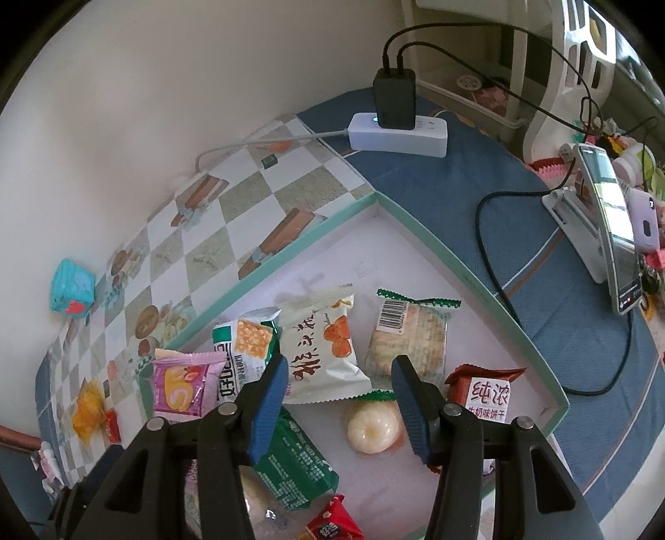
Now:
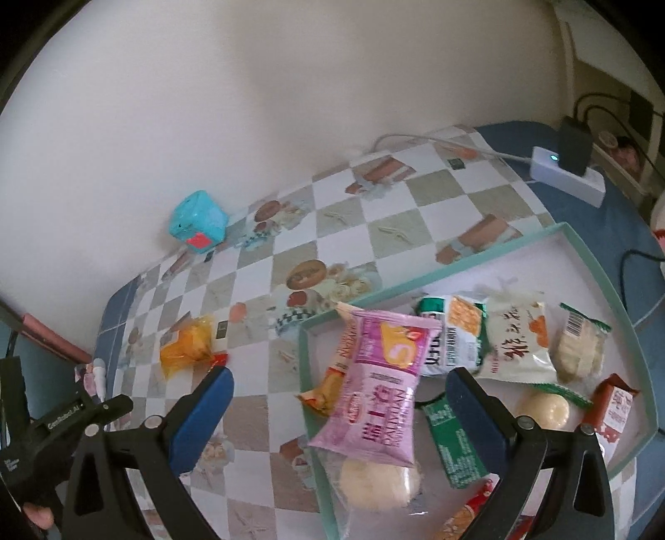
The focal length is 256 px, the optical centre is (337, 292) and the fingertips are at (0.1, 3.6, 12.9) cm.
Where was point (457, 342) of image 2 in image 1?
[245, 369]
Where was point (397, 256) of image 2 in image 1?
[206, 285]
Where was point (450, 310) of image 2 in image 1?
[238, 335]
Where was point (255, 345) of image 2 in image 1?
[128, 398]
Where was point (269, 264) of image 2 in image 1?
[123, 318]
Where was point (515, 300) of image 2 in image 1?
[316, 303]
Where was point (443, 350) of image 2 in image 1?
[236, 380]
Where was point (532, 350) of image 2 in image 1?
[324, 364]
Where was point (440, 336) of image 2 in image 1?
[231, 366]
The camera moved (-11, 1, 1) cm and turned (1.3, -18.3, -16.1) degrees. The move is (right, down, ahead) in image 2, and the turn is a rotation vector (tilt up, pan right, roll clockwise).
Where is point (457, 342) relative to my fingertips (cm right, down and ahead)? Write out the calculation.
Same point in image 1: (245, 369)
Lens distortion: too large to triangulate
Depth ≈ 17.0 cm
Right of the camera ≈ 8.8 cm
Down from the camera ≈ 3.6 cm
Offset = (right, down, depth) − fingertips = (8.8, 3.6, 17.0) − (0.1, 3.6, 12.9) = (8.7, 0.0, 4.1) cm
Between the fingers? no
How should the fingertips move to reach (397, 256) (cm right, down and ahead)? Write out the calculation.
Same point in image 1: (206, 285)
Lens distortion: too large to triangulate
Depth ≈ 26.2 cm
Right of the camera ≈ 6.3 cm
Down from the camera ≈ -3.8 cm
Offset = (right, down, depth) − fingertips = (6.3, -3.8, 26.2) − (0.1, 3.6, 12.9) = (6.2, -7.4, 13.3) cm
Between the fingers? no
